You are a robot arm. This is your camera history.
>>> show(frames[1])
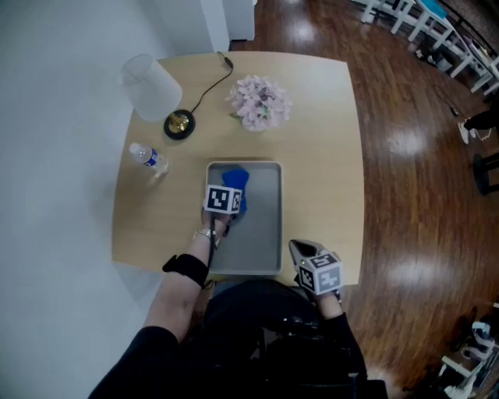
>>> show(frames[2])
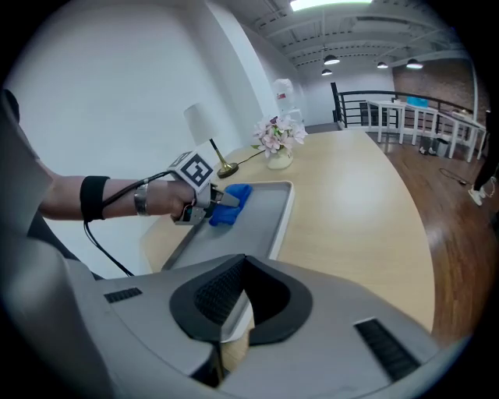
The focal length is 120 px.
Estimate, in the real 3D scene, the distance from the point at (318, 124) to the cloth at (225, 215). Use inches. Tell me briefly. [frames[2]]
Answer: That's roughly 205.9in.
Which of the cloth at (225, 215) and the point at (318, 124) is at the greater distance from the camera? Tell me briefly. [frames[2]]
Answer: The point at (318, 124) is further away.
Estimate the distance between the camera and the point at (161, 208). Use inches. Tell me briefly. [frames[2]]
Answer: 8.1in.
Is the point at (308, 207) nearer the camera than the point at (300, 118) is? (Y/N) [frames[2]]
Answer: Y.
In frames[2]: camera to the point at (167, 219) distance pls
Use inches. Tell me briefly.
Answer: 21.1in or so.
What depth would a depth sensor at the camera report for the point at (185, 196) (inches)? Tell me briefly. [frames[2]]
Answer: 9.1in.
